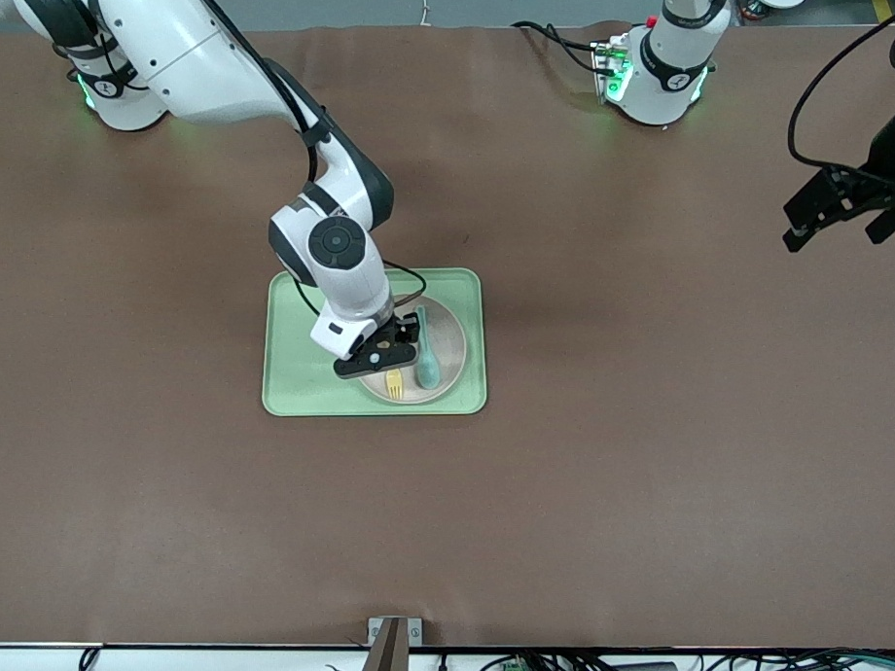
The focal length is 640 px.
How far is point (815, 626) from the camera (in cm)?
95.9
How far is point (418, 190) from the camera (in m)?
1.241
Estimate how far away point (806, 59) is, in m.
1.343
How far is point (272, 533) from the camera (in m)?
1.023
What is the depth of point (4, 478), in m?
1.061
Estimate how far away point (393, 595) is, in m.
0.981
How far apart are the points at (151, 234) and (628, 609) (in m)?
1.045
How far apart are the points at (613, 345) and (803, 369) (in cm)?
32.3
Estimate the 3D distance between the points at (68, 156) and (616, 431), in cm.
116.5
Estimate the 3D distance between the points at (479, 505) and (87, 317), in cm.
76.7
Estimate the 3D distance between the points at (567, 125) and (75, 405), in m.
1.068
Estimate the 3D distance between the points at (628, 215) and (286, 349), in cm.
68.9
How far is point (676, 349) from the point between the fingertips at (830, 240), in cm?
48.2
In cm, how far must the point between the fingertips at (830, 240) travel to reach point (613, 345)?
48.2
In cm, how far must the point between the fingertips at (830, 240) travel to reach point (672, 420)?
48.6
